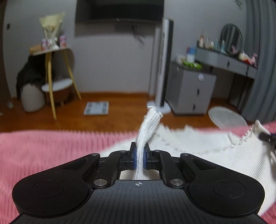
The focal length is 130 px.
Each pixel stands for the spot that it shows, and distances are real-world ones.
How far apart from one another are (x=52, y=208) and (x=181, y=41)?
1597 mm

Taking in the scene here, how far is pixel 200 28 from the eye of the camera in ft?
3.776

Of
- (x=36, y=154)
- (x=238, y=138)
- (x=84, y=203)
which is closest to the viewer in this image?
(x=84, y=203)

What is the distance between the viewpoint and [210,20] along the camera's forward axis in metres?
1.082

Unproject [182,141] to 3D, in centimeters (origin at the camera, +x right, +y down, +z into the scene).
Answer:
(11.2, 6.9, 31.6)

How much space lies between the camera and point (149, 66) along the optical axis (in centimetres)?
150.2

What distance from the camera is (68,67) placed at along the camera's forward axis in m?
1.258

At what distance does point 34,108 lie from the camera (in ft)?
3.942

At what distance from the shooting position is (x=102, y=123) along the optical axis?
3.913 feet

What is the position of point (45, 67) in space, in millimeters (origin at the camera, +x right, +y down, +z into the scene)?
(-1097, -556, 1154)

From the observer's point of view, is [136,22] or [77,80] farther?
[77,80]

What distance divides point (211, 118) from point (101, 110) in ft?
4.148

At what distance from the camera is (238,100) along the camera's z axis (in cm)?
158.0

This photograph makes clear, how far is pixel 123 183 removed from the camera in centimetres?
6.2

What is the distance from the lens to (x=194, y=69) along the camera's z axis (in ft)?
3.689

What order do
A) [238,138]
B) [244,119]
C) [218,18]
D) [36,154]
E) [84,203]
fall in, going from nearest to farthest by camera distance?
[84,203], [36,154], [238,138], [218,18], [244,119]

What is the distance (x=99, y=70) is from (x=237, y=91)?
202.8 cm

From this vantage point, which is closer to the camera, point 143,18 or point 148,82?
point 143,18

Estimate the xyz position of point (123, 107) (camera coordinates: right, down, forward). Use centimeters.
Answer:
(-16.3, -7.9, 144.0)

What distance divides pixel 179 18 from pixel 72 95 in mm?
1660

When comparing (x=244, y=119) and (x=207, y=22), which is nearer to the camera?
(x=207, y=22)

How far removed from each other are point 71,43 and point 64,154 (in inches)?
58.79

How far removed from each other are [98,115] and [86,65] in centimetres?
66.1
